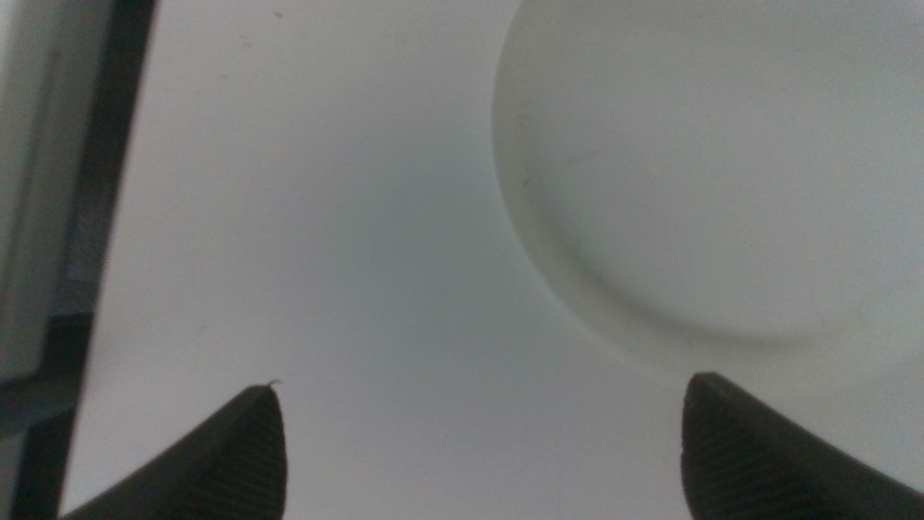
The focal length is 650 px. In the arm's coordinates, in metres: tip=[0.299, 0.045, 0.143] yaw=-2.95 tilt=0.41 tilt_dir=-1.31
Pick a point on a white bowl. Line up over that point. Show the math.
White bowl: at (709, 159)
Where the gripper would land: (489, 347)
Gap right in the picture ≈ 0.084 m
Gap up in the picture ≈ 0.066 m
Picture right, in the arm's axes = (cos(yaw), sin(yaw)) = (cos(-2.95), sin(-2.95)) = (-0.982, -0.190)
Picture up, in the arm's axes = (-sin(yaw), cos(yaw)) = (0.190, -0.982)
Move = gap right · picture right + gap up · picture up = 0.084 · (-0.982, -0.190) + 0.066 · (0.190, -0.982) = (-0.070, -0.081) m
New position = tip + move = (0.299, 0.045) + (-0.070, -0.081) = (0.229, -0.036) m
Length of the move = √((-0.070)² + (-0.081)²) = 0.107 m
Lined up before the move (within 0.02 m)? 0.107 ≥ 0.02, so no
